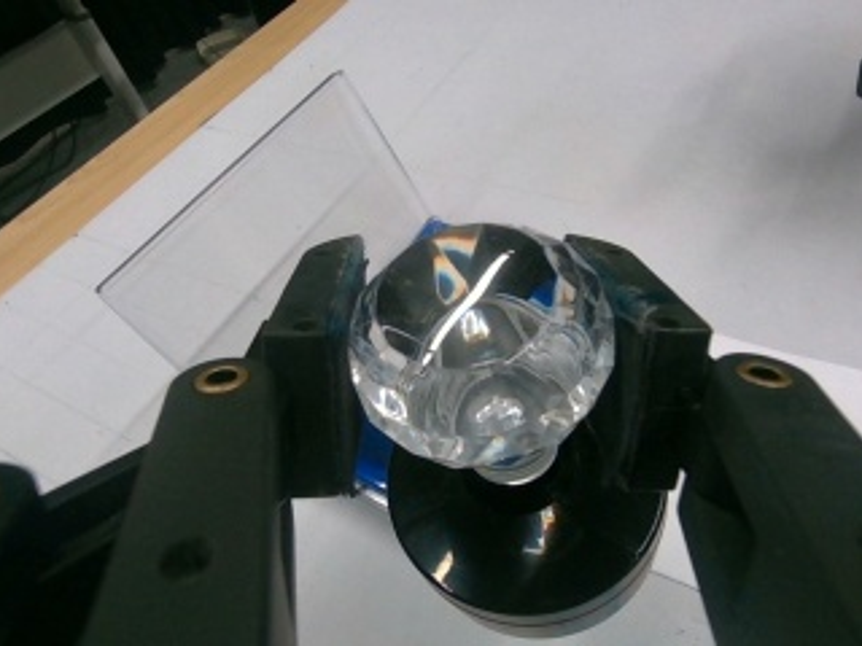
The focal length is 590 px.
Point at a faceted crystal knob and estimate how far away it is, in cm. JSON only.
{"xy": [502, 391], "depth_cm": 8.4}
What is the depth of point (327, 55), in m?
0.464
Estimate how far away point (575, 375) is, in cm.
8.5
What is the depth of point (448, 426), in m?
0.085
